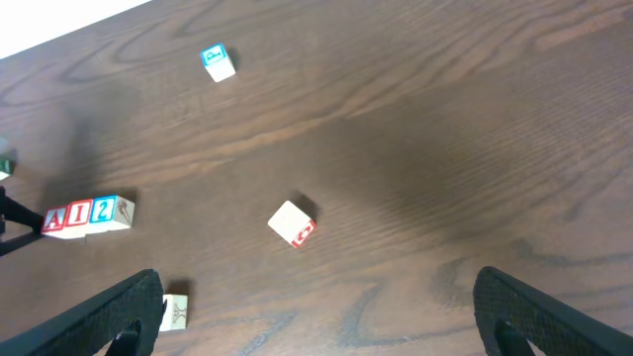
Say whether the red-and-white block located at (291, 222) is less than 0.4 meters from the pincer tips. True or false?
true
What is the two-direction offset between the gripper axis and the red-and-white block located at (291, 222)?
left: 0.022 meters, down: 0.093 meters
